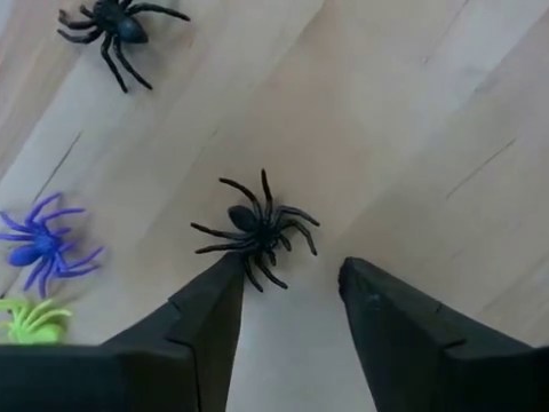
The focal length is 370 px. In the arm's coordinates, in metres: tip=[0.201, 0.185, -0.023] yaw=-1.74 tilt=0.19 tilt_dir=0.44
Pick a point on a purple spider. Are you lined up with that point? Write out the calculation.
Purple spider: pixel (41, 242)
Where the gripper would land: (299, 274)
Gap right in the image ≈ -0.077 m
Gap up in the image ≈ 0.009 m
Image right, in the arm's axes = (cos(yaw), sin(yaw)) = (cos(-1.74), sin(-1.74)) = (-0.168, -0.986)
Image up, in the arm's axes = (-sin(yaw), cos(yaw)) = (0.986, -0.168)
Move = gap right × image right + gap up × image up = -0.077 × (-0.168, -0.986) + 0.009 × (0.986, -0.168) = (0.022, 0.074) m
New position = tip + move = (0.201, 0.185) + (0.022, 0.074) = (0.223, 0.259) m
Length of the move = √(0.022² + 0.074²) = 0.077 m
Lined up (within 0.02 m)? 0.077 ≥ 0.02, so no
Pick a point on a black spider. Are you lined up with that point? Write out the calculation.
Black spider: pixel (254, 227)
Where the gripper would land: (299, 274)
Gap right in the image ≈ -0.013 m
Gap up in the image ≈ 0.015 m
Image right, in the arm's axes = (cos(yaw), sin(yaw)) = (cos(-1.74), sin(-1.74)) = (-0.168, -0.986)
Image up, in the arm's axes = (-sin(yaw), cos(yaw)) = (0.986, -0.168)
Move = gap right × image right + gap up × image up = -0.013 × (-0.168, -0.986) + 0.015 × (0.986, -0.168) = (0.017, 0.010) m
New position = tip + move = (0.201, 0.185) + (0.017, 0.010) = (0.218, 0.195) m
Length of the move = √(0.017² + 0.010²) = 0.01972 m
Lined up (within 0.02 m)? 0.01972 < 0.02, so yes
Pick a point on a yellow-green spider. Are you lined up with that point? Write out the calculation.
Yellow-green spider: pixel (23, 318)
Where the gripper would land: (299, 274)
Gap right in the image ≈ -0.087 m
Gap up in the image ≈ -0.016 m
Image right, in the arm's axes = (cos(yaw), sin(yaw)) = (cos(-1.74), sin(-1.74)) = (-0.168, -0.986)
Image up, in the arm's axes = (-sin(yaw), cos(yaw)) = (0.986, -0.168)
Move = gap right × image right + gap up × image up = -0.087 × (-0.168, -0.986) + (-0.016) × (0.986, -0.168) = (-0.001, 0.088) m
New position = tip + move = (0.201, 0.185) + (-0.001, 0.088) = (0.200, 0.273) m
Length of the move = √((-0.001)² + 0.088²) = 0.088 m
Lined up (within 0.02 m)? 0.088 ≥ 0.02, so no
